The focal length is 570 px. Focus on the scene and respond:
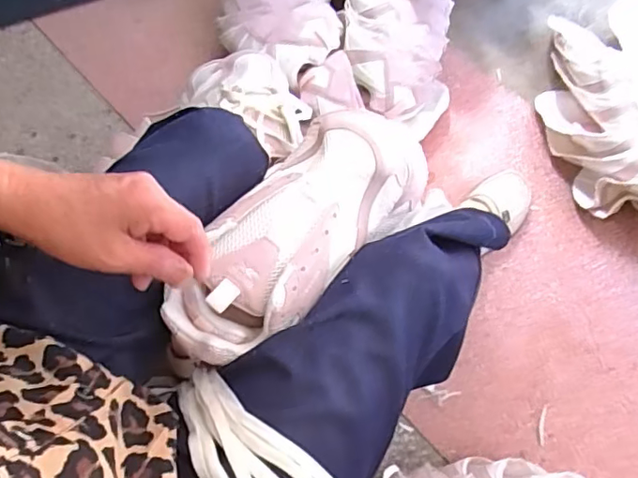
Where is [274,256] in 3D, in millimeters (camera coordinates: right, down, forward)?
(-34, 13, 422)

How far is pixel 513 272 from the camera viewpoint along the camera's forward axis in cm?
87.9

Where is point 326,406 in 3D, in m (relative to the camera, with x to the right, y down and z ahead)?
(0.005, 0.116, 0.394)

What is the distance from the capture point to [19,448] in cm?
25.5

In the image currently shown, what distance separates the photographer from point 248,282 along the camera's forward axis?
41.8cm

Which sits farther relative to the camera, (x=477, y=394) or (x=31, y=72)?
(x=31, y=72)

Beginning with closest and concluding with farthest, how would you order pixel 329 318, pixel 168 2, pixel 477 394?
pixel 329 318 < pixel 477 394 < pixel 168 2

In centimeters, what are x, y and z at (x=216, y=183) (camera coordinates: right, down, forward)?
(-8.4, -4.6, 45.8)

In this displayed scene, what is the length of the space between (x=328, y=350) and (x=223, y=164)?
173mm

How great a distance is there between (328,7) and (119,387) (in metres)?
0.72

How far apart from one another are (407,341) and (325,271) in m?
0.08

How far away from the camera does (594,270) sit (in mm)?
881

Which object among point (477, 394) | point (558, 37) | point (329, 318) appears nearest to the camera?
point (329, 318)

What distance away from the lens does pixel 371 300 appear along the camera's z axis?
421 mm

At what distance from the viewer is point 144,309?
448 mm

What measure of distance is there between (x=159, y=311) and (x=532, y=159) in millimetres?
700

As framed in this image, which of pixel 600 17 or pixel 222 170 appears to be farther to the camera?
pixel 600 17

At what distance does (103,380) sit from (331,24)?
27.04 inches

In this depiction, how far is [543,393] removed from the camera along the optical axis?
0.83 meters

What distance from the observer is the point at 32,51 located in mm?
985

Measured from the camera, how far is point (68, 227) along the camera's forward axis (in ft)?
1.00

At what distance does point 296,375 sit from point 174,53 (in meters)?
0.75
